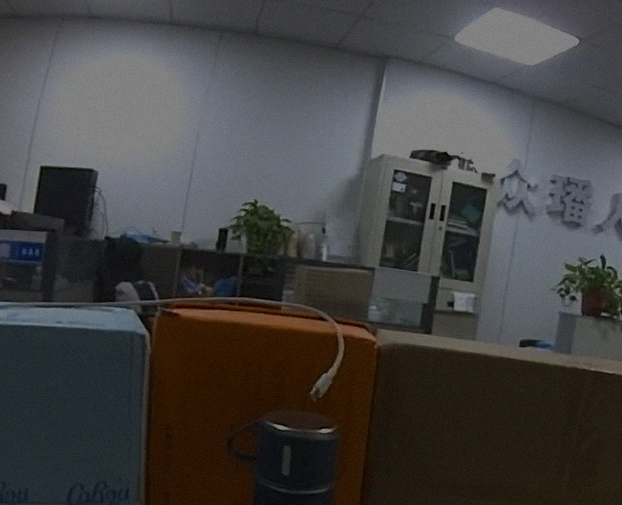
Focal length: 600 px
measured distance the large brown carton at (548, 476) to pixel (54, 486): 0.44 meters
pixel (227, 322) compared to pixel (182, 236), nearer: pixel (227, 322)
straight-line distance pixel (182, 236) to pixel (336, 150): 1.14 meters
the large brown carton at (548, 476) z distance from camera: 0.51 meters
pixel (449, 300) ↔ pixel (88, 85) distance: 2.80 meters
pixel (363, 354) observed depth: 0.51 meters
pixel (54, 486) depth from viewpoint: 0.42 meters
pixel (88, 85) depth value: 3.78 meters
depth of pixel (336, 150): 4.03 meters
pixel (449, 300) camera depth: 3.70 meters
